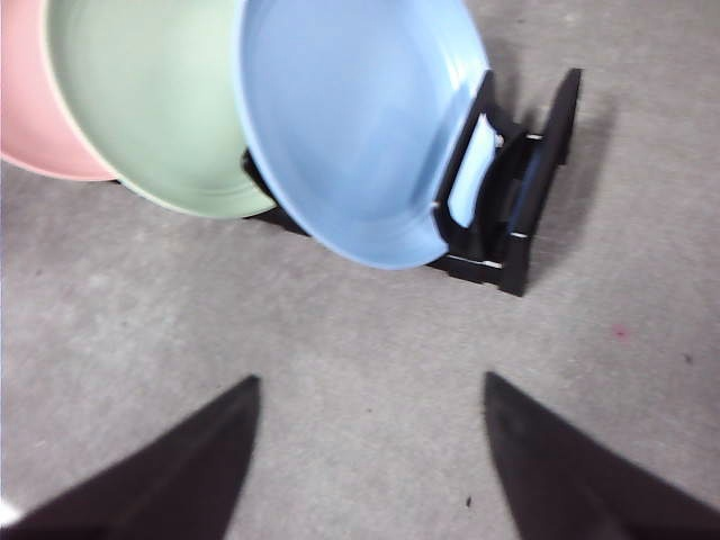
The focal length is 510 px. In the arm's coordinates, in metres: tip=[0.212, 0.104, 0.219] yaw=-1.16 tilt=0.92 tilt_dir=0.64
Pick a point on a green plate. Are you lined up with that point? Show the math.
Green plate: pixel (147, 101)
Spot straight below the gripper: (466, 488)
Error right in the picture ≈ -0.171 m
Error up in the picture ≈ 0.222 m
Picture right, in the arm's axes = (cos(yaw), sin(yaw)) = (cos(-1.16), sin(-1.16)) = (0.399, -0.917)
Picture up, in the arm's axes = (-sin(yaw), cos(yaw)) = (0.917, 0.399)
Move = error right × picture right + error up × picture up = -0.171 × (0.399, -0.917) + 0.222 × (0.917, 0.399) = (0.135, 0.245) m
Target = tip + move = (0.212, 0.104) + (0.135, 0.245) = (0.347, 0.349) m
Length of the move = √(0.135² + 0.245²) = 0.280 m
Lined up (within 0.02 m)? 0.280 ≥ 0.02, so no
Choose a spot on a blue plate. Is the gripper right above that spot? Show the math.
Blue plate: pixel (350, 125)
Spot straight below the gripper: (466, 488)
Error right in the picture ≈ -0.038 m
Error up in the picture ≈ 0.182 m
Picture right, in the arm's axes = (cos(yaw), sin(yaw)) = (cos(-1.16), sin(-1.16)) = (0.399, -0.917)
Picture up, in the arm's axes = (-sin(yaw), cos(yaw)) = (0.917, 0.399)
Move = error right × picture right + error up × picture up = -0.038 × (0.399, -0.917) + 0.182 × (0.917, 0.399) = (0.152, 0.107) m
Target = tip + move = (0.212, 0.104) + (0.152, 0.107) = (0.364, 0.211) m
Length of the move = √(0.152² + 0.107²) = 0.186 m
Lined up (within 0.02 m)? 0.186 ≥ 0.02, so no
